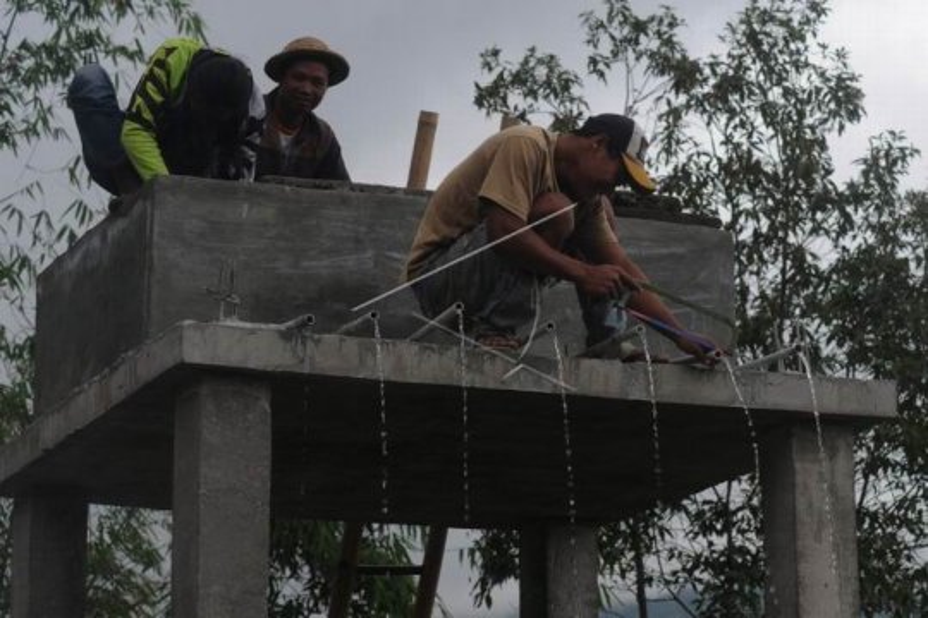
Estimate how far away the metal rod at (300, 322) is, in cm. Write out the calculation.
Edges: (283, 329), (315, 317)
True size ≈ 15.9 cm
Size in pixels = √((315 - 283)² + (329 - 317)²) = 34 px
Focal length ≈ 2660 px
Depth = focal length · true size / size in pixels = 2660 · 15.9 / 34 = 1243.9 cm
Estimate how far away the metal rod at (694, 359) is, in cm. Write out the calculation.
Edges: (668, 362), (722, 356)
True size ≈ 26.8 cm
Size in pixels = √((722 - 668)² + (362 - 356)²) = 54 px
Depth = focal length · true size / size in pixels = 2660 · 26.8 / 54 = 1320.1 cm
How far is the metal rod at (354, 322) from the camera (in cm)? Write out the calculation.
Edges: (335, 333), (378, 312)
True size ≈ 23.4 cm
Size in pixels = √((378 - 335)² + (333 - 312)²) = 48 px
Depth = focal length · true size / size in pixels = 2660 · 23.4 / 48 = 1296.7 cm
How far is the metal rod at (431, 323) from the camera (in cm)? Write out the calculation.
Edges: (406, 339), (462, 304)
True size ≈ 32.0 cm
Size in pixels = √((462 - 406)² + (339 - 304)²) = 66 px
Depth = focal length · true size / size in pixels = 2660 · 32.0 / 66 = 1289.7 cm
